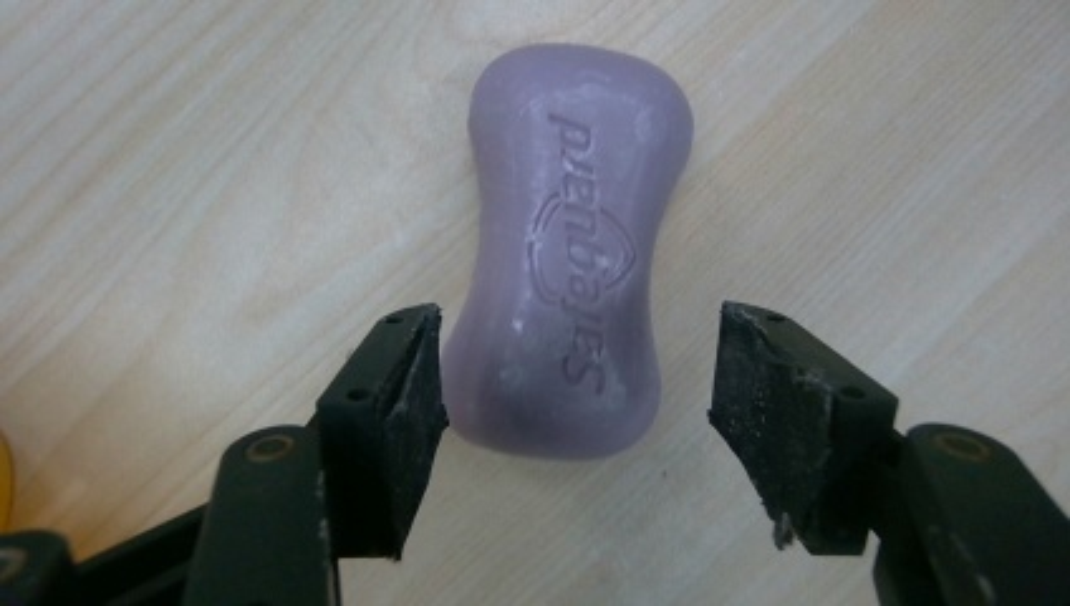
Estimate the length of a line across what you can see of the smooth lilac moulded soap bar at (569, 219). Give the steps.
Physical size ≈ 8.7 cm
Edges: (543, 456), (589, 50)
Size in pixels = √((589 − 543)² + (456 − 50)²) = 409 px
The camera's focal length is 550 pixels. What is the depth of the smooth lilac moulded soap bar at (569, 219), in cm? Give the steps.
Distance from the camera = focal length × physical size ÷ size in pixels = 550 × 8.7 ÷ 409 = 11.7 cm
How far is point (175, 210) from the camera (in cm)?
13.7
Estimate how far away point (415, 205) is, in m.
0.143
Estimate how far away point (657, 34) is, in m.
0.147
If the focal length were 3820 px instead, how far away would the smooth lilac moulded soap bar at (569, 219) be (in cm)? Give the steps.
Distance from the camera = focal length × physical size ÷ size in pixels = 3820 × 8.7 ÷ 409 = 81.3 cm
